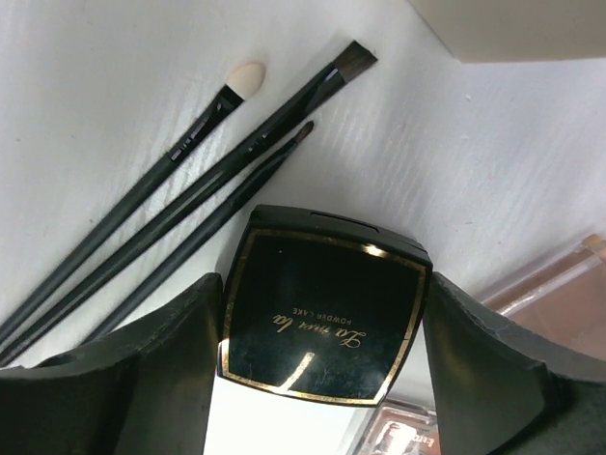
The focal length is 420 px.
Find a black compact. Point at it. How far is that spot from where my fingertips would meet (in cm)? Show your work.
Where the fingertips would meet: at (323, 280), depth ≈ 15.0 cm
Black compact: at (328, 277), depth ≈ 13.5 cm
Forward = object depth - fingertip depth = 13.5 - 15.0 = -1.5 cm
Right of the fingertips ≈ 0.2 cm
Down from the fingertips ≈ -0.2 cm
Distance = sqrt(forward^2 + right^2 + down^2) = sqrt((-1.5)^2 + 0.2^2 + (-0.2)^2) = 1.5 cm
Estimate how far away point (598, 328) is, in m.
0.161
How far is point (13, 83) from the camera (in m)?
0.126
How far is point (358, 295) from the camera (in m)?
0.138
